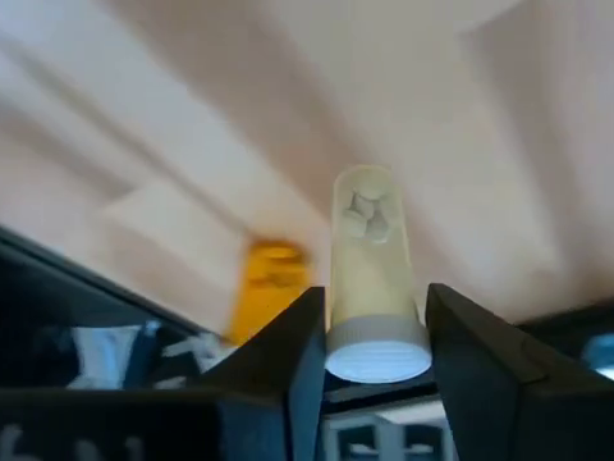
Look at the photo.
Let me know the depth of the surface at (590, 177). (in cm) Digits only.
17

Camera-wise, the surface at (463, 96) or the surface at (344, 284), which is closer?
surface at (344, 284)

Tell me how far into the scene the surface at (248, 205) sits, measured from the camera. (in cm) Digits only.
20

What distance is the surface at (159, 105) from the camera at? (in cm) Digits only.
16

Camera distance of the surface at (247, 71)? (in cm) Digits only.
14

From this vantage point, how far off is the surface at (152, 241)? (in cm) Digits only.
22

